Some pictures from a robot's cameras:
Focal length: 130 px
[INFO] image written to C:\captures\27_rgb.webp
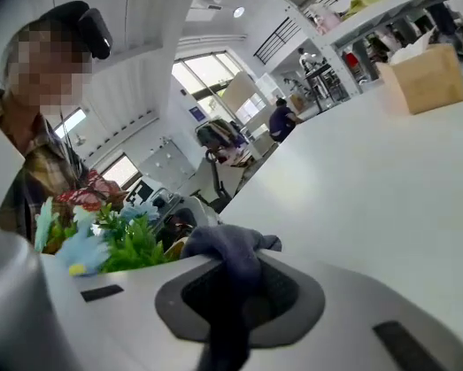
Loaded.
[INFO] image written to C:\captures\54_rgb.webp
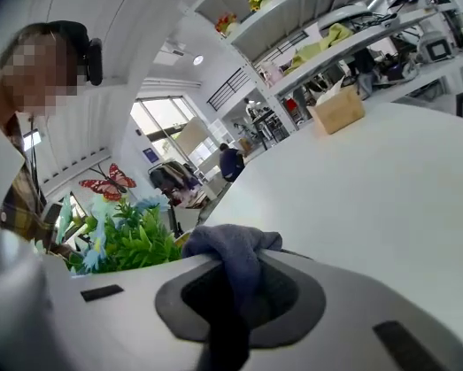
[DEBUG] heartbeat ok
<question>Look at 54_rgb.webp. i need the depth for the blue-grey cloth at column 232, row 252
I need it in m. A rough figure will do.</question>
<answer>0.09 m</answer>
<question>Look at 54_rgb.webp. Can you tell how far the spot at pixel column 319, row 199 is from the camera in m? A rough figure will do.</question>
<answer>0.16 m</answer>
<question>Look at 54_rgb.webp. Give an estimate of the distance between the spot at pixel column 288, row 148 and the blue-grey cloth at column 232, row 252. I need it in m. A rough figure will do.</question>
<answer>0.48 m</answer>
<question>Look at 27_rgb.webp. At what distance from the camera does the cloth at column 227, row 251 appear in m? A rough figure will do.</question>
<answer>0.09 m</answer>
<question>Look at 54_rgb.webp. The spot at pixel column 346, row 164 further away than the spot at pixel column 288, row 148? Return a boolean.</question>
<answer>false</answer>
